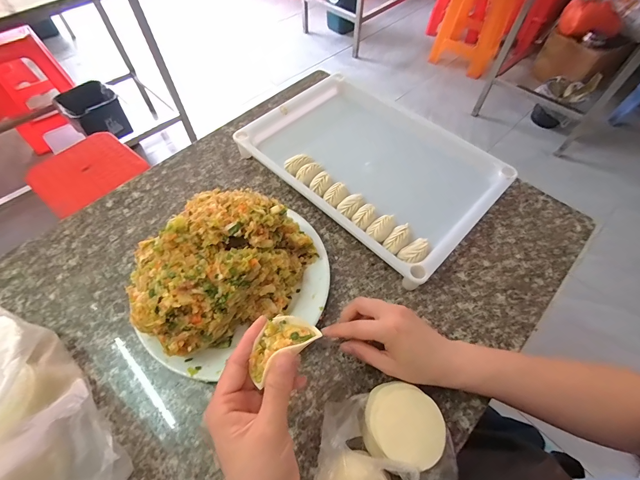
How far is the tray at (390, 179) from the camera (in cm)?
51.3
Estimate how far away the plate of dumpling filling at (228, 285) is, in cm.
36.9
